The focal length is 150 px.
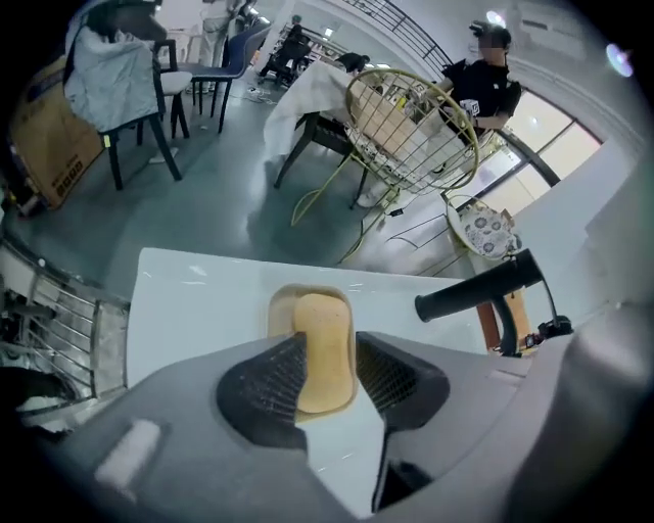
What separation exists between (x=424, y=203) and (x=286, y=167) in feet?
7.12

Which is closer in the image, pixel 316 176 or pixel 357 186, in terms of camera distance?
pixel 316 176

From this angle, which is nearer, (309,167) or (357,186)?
(309,167)

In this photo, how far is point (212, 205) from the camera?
645mm

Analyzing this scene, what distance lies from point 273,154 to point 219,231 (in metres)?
0.44

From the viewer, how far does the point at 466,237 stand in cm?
90.4

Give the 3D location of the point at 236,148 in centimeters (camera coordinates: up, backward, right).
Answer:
(75.5, -83.3, -63.6)

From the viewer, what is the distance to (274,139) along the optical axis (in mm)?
570

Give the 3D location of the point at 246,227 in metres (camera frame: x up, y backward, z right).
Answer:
(0.152, -0.692, -0.402)

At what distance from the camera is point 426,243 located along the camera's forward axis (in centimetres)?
156.8

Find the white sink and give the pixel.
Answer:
(194, 306)

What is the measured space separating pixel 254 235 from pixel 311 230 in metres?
0.31

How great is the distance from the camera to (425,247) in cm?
152.3

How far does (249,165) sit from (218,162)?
201mm

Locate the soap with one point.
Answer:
[323, 329]

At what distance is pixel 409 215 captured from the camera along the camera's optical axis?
162.2 centimetres

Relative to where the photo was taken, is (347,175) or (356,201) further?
(347,175)

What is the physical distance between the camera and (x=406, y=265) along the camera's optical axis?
1.22m

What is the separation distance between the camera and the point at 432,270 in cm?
142.5
